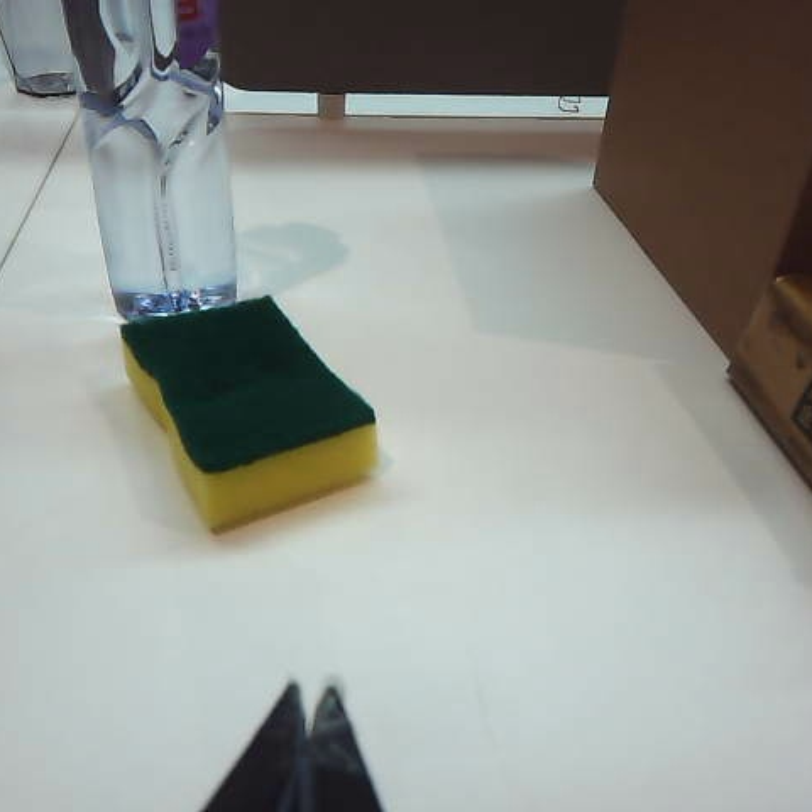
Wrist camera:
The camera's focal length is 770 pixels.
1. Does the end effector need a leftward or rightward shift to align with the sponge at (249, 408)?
That's left.
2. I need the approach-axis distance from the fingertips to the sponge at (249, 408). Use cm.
18.7 cm or so.
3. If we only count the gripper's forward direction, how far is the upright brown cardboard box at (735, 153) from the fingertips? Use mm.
About 321 mm.
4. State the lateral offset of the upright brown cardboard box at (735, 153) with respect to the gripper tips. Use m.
Around 0.174 m to the right.
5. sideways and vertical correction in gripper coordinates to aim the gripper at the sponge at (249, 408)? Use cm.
It's 4.4 cm to the left and 6.1 cm down in the gripper's frame.
